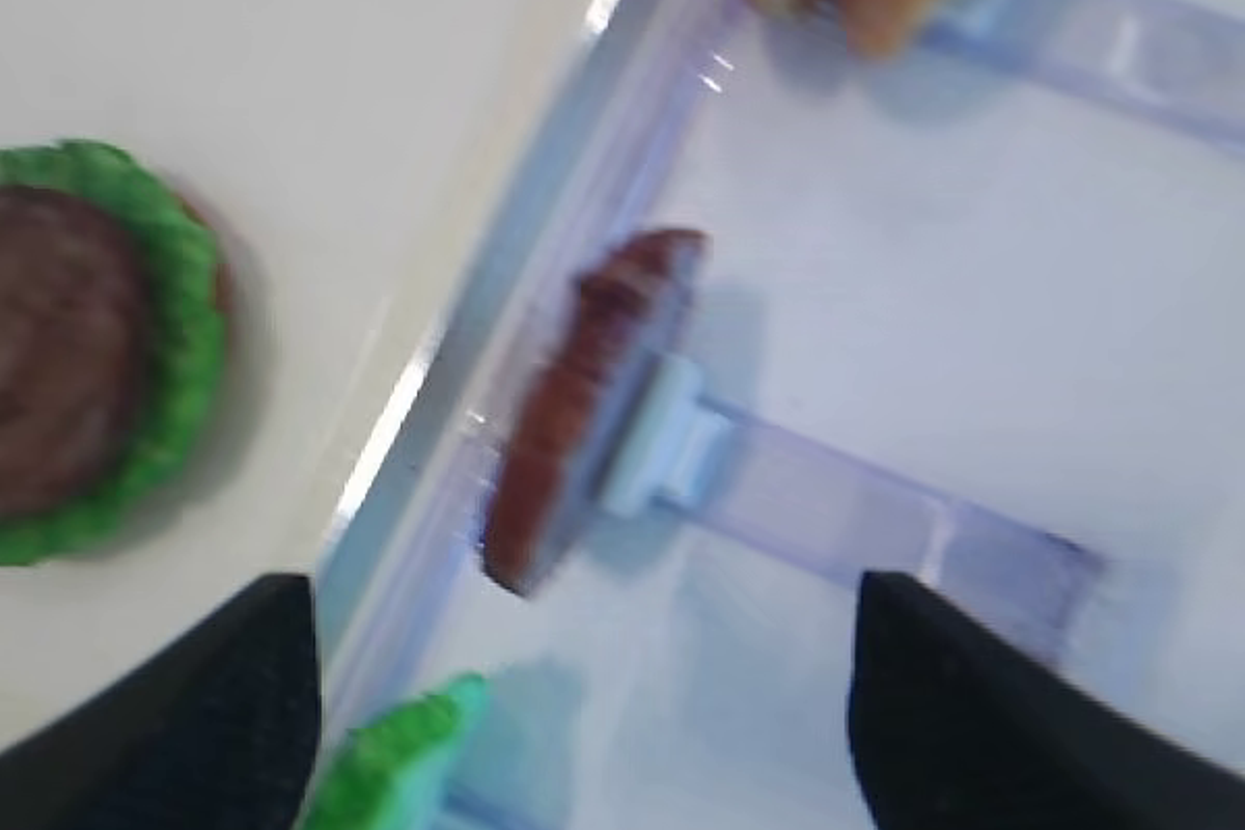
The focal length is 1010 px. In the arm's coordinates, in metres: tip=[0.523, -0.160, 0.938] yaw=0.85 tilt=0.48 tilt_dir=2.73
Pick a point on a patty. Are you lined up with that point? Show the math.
Patty: at (34, 312)
Spot straight below the gripper: (671, 569)
Error right in the picture ≈ -0.157 m
Error up in the picture ≈ 0.065 m
Picture right, in the arm's axes = (cos(yaw), sin(yaw)) = (cos(0.85), sin(0.85)) = (0.660, 0.751)
Picture up, in the arm's axes = (-sin(yaw), cos(yaw)) = (-0.751, 0.660)
Move = error right × picture right + error up × picture up = -0.157 × (0.660, 0.751) + 0.065 × (-0.751, 0.660) = (-0.152, -0.075) m
Target = tip + move = (0.523, -0.160) + (-0.152, -0.075) = (0.371, -0.235) m
Distance to move = √((-0.152)² + (-0.075)²) = 0.169 m
Lined up (within 0.02 m)? 0.169 ≥ 0.02, so no
